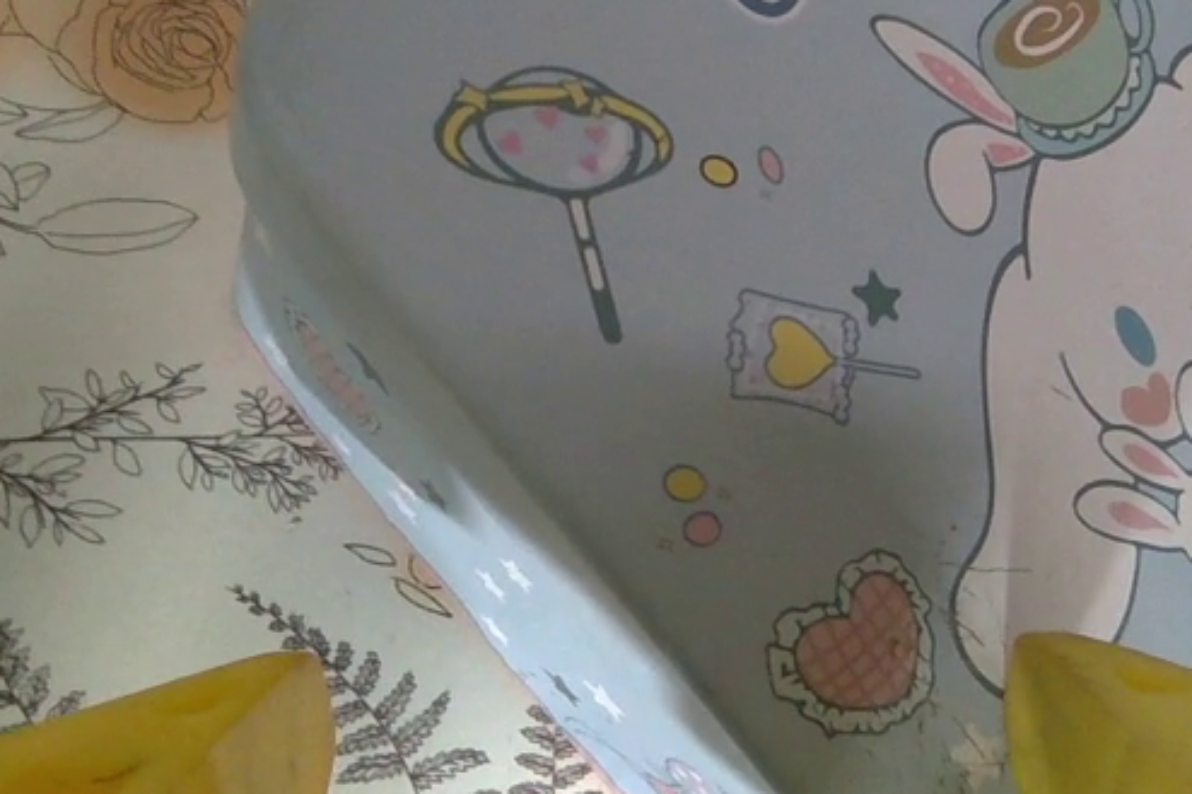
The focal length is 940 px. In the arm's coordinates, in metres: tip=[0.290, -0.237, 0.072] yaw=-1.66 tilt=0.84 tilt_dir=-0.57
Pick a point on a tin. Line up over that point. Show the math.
Tin: pixel (831, 252)
Going straight down, the gripper lands at: (663, 692)
Offset right in the picture ≈ 0.011 m
Offset up in the picture ≈ 0.042 m
Picture right, in the arm's axes = (cos(yaw), sin(yaw)) = (cos(-1.66), sin(-1.66)) = (-0.089, -0.996)
Picture up, in the arm's axes = (-sin(yaw), cos(yaw)) = (0.996, -0.089)
Move = offset right * picture right + offset up * picture up = 0.011 * (-0.089, -0.996) + 0.042 * (0.996, -0.089) = (0.041, -0.015) m
New position = tip + move = (0.290, -0.237) + (0.041, -0.015) = (0.331, -0.252) m
Length of the move = sqrt(0.041^2 + (-0.015)^2) = 0.044 m
Lined up already (within 0.02 m)? 0.044 >= 0.02, so no
